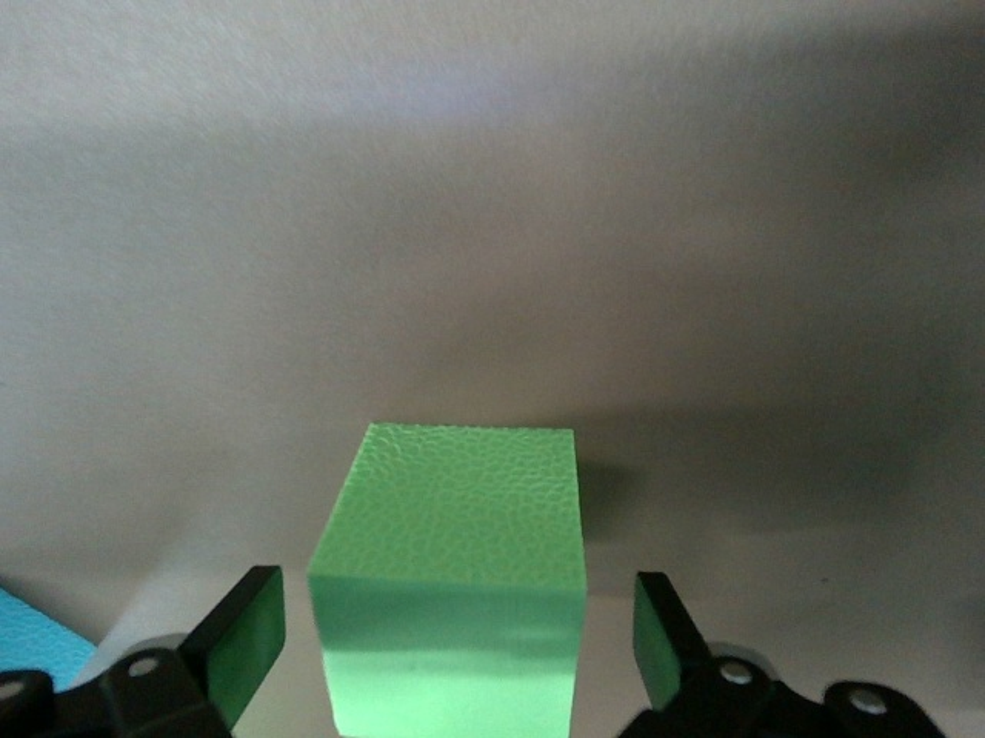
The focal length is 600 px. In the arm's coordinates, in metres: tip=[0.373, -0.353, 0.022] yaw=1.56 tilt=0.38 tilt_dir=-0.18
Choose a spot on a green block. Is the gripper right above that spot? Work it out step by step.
Green block: pixel (447, 572)
Where the gripper would land: (459, 600)
Gap right in the image: about 0.002 m
Gap up in the image: about 0.035 m
Image right, in the arm's axes = (cos(yaw), sin(yaw)) = (cos(1.56), sin(1.56)) = (0.011, 1.000)
Image up, in the arm's axes = (-sin(yaw), cos(yaw)) = (-1.000, 0.011)
Move = gap right * image right + gap up * image up = 0.002 * (0.011, 1.000) + 0.035 * (-1.000, 0.011) = (-0.035, 0.002) m
Target = tip + move = (0.373, -0.353) + (-0.035, 0.002) = (0.338, -0.351) m
Distance to move = sqrt((-0.035)^2 + 0.002^2) = 0.035 m
Lined up (within 0.02 m)? 0.035 >= 0.02, so no
